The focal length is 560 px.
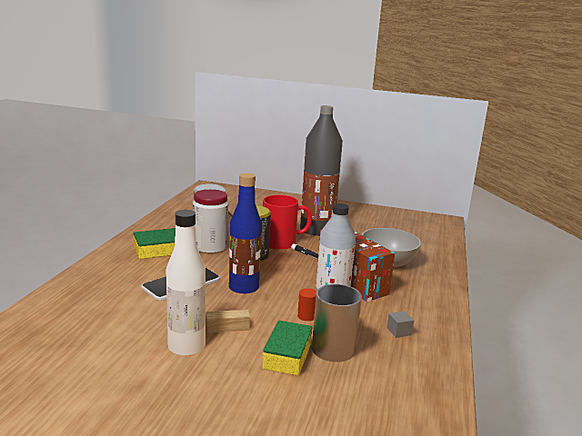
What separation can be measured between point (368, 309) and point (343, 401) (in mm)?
277

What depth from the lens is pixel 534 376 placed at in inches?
82.85

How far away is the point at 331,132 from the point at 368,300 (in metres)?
0.43

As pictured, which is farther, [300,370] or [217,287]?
[217,287]

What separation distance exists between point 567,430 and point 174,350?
1.52m

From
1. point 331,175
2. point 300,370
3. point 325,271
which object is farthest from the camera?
point 331,175

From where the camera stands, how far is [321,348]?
2.972 ft

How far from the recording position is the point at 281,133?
163.6cm

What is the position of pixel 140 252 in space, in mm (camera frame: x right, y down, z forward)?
(-320, 74, 1209)

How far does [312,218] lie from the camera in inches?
54.23

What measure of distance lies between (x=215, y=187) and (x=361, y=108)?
18.99 inches

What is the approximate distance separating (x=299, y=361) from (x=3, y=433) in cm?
40.4

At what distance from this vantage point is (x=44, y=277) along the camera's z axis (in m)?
2.62

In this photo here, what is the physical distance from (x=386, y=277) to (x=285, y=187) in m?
0.66

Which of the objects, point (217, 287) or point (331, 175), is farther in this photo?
point (331, 175)

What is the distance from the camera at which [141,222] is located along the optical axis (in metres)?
1.41

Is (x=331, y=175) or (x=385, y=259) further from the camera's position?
(x=331, y=175)

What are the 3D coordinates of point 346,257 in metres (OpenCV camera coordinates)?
(0.104, 0.074, 1.057)

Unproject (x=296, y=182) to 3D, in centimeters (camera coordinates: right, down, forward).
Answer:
(1.5, -10.7, 167.4)

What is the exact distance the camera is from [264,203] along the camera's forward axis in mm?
1288

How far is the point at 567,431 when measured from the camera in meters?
1.83

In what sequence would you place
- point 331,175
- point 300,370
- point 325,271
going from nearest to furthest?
1. point 300,370
2. point 325,271
3. point 331,175

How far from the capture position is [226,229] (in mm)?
1263
